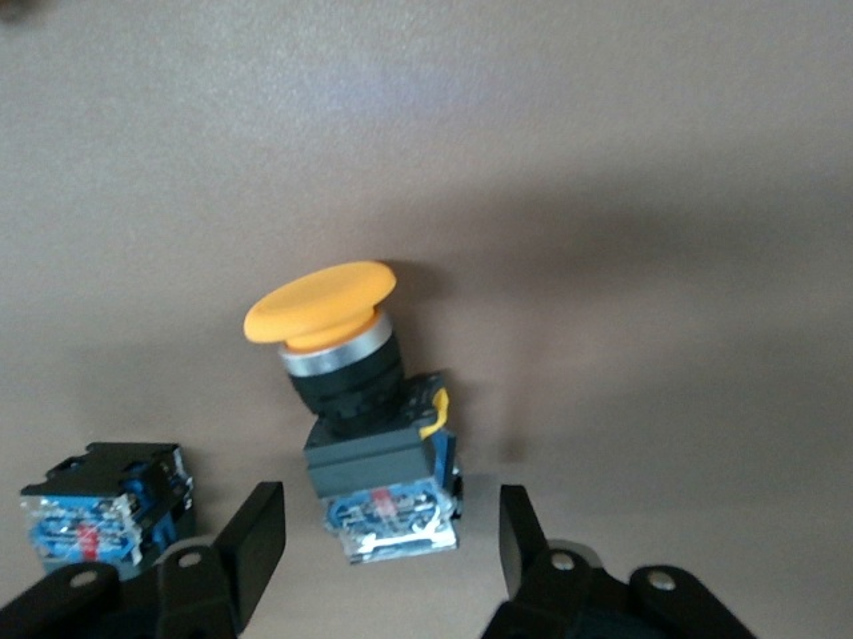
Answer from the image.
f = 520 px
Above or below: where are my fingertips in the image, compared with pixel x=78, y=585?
above
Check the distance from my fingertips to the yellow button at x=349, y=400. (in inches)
~2.1 inches
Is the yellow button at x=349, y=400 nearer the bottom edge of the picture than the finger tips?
no
